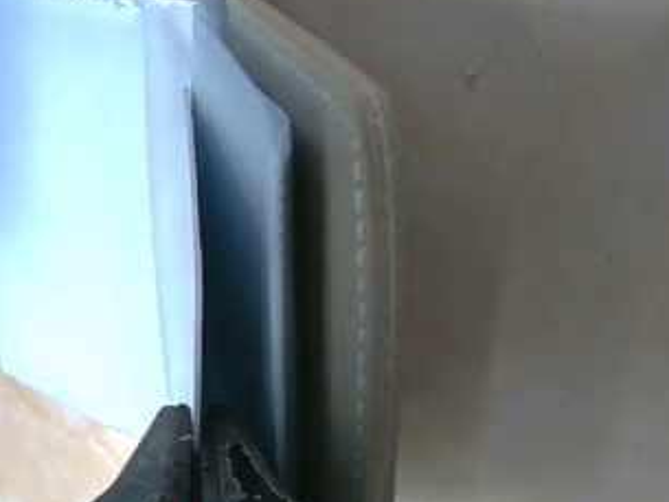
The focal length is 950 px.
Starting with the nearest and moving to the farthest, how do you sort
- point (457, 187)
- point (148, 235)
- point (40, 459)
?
point (457, 187) → point (148, 235) → point (40, 459)

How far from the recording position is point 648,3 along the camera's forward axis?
0.115 meters

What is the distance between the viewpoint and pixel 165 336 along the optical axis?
177mm

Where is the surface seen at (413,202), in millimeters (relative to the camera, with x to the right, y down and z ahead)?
(11, -7, 145)

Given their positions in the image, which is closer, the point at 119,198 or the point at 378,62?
the point at 378,62

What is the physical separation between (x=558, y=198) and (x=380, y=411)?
3.7 centimetres

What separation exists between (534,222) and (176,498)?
0.062 m

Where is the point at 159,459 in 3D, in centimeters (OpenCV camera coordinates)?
(-2.2, 2.6, 11.4)

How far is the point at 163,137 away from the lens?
0.159 meters

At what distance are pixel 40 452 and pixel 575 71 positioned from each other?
0.188m

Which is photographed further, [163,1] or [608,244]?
[163,1]

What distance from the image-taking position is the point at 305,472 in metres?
0.136

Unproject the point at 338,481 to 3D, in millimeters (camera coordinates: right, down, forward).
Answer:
(0, 32, 133)

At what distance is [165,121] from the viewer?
0.158 m

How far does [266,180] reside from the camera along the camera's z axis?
13.0cm

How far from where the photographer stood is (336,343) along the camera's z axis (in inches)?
5.09

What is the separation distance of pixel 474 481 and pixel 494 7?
7.3 cm

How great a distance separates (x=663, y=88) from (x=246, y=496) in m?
0.068

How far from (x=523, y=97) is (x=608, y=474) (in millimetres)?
54

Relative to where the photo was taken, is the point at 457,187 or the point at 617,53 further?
the point at 457,187

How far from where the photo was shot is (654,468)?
0.434 feet

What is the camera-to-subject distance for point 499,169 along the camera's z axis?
5.28 inches

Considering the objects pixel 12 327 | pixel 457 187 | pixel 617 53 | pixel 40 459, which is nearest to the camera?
pixel 617 53
